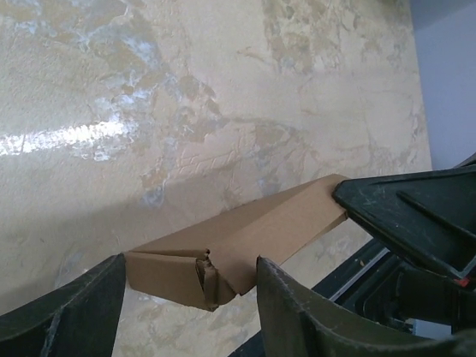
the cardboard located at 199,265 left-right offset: Right 4 mm.
